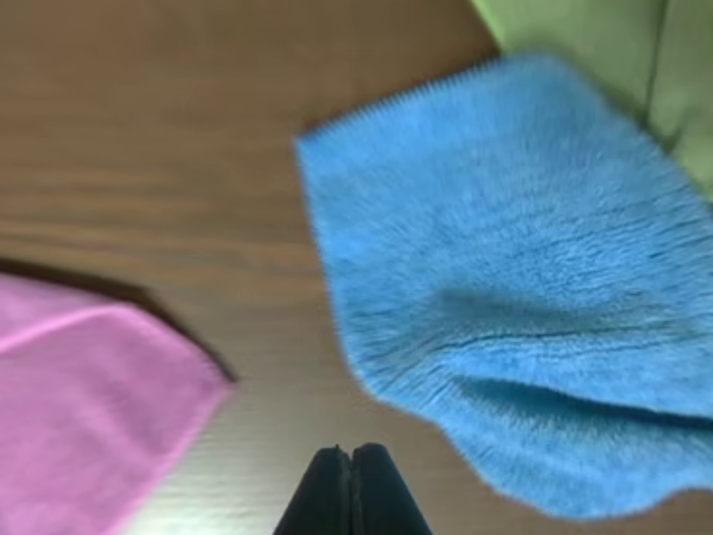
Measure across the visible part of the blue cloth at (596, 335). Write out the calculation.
True size: about 15.9 cm
Edge pixels: (504, 491), (688, 182)
Size in pixels = sqrt((688 - 504)^2 + (491 - 182)^2) = 360 px
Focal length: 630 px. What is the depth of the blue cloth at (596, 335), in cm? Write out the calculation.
Distance = focal length * true size / size in pixels = 630 * 15.9 / 360 = 27.8 cm
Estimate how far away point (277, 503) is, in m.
0.297
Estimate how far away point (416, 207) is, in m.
0.290
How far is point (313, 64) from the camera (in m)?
0.297
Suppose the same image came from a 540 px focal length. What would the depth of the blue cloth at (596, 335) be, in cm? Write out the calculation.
Distance = focal length * true size / size in pixels = 540 * 15.9 / 360 = 23.9 cm
